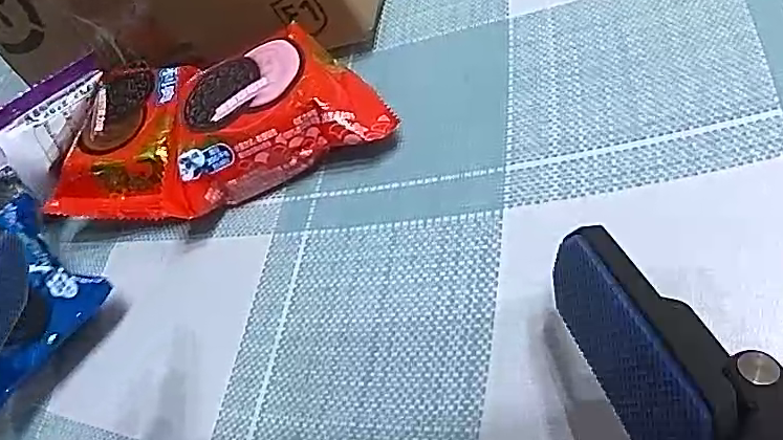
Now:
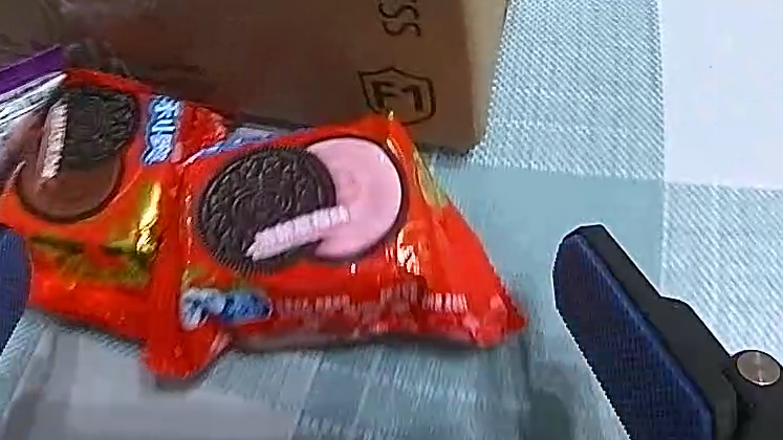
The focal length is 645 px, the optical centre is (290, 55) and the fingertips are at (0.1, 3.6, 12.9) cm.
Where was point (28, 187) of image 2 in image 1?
[86, 139]
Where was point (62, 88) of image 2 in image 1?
[102, 80]
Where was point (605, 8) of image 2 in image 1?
out of view
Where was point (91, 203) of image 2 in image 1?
[126, 137]
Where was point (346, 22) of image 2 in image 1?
out of view
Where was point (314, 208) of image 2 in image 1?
[247, 84]
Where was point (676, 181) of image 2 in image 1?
[518, 15]
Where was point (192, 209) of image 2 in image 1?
[181, 111]
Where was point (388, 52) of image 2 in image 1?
out of view
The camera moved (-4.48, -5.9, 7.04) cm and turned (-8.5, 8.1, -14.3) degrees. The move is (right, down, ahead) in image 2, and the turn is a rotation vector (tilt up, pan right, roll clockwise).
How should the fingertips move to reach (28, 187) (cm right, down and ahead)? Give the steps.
Match in image 1: (86, 139)
Lens distortion: large, but it mostly cancels out here
Without the rotation = (86, 139) rotated by (8.5, -8.1, 14.3) degrees = (-22, -22)
Disparity in y = -22 - 187 = -209 px
Pixels from centre = -22 - 55 = -77 px
Depth = (focal length * move down - pixels from centre * move ahead) / disparity = (645 * (-5.9) - (-77) * 7.04) / (-209) = (-3805.5 - (-542.08)) / (-209) = -3263.42 / (-209) = 15.6 cm
Right of the camera ~ -6.8 cm
Down from the camera ~ 3.4 cm
From the fingertips = (right, down, depth) - fingertips = (-6.8, 3.4, 15.6) - (0.1, 3.6, 12.9) = (-6.9, -0.2, 2.7) cm
Would the fingertips close on that exact spot? no
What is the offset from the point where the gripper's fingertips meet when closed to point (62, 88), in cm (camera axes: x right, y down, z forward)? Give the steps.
Match in image 1: (102, 80)
Lens distortion: small
Without the rotation = (102, 80) rotated by (8.5, -8.1, 14.3) degrees = (8, -79)
Disparity in y = -79 - 88 = -167 px
Pixels from centre = -79 - 55 = -134 px
Depth = (focal length * move down - pixels from centre * move ahead) / disparity = (645 * (-5.9) - (-134) * 7.04) / (-167) = (-3805.5 - (-943.36)) / (-167) = -2862.14 / (-167) = 17.1 cm
Right of the camera ~ -6.4 cm
Down from the camera ~ 0.9 cm
From the fingertips = (right, down, depth) - fingertips = (-6.4, 0.9, 17.1) - (0.1, 3.6, 12.9) = (-6.5, -2.7, 4.2) cm
Would the fingertips close on that exact spot? no
